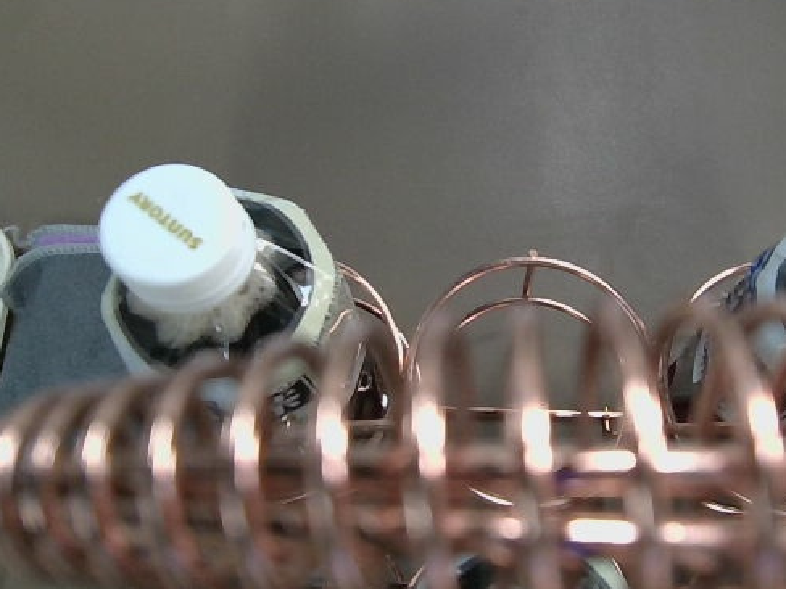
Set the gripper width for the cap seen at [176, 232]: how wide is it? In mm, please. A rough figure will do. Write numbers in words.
thirty millimetres

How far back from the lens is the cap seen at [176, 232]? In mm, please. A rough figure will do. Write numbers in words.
one hundred sixty-one millimetres

